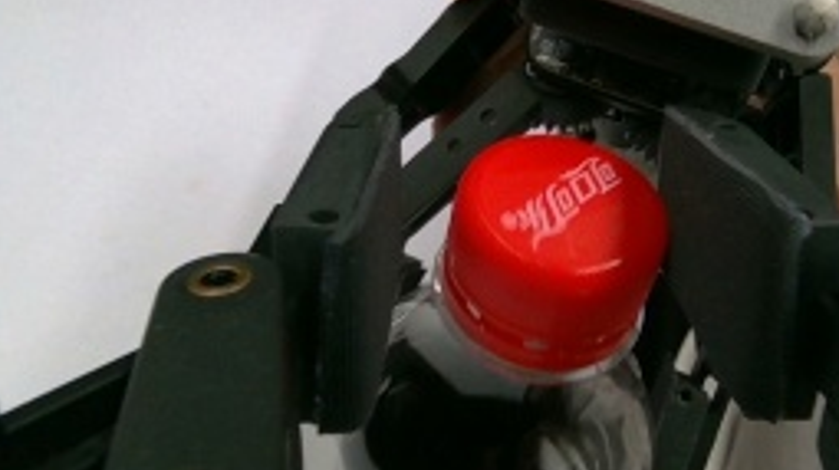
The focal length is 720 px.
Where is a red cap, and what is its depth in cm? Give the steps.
Position in the image: (557, 221)
Edges: (513, 363), (586, 142)
Size in the image = √((586 − 513)² + (363 − 142)²) = 233 px
Physical size ≈ 3.5 cm
Distance from the camera = focal length × physical size / size in the image = 720 × 3.5 / 233 = 10.8 cm
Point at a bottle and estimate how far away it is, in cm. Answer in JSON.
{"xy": [495, 461], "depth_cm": 11.3}
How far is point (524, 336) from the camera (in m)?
0.103
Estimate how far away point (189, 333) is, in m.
0.065
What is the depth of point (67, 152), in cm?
35.3
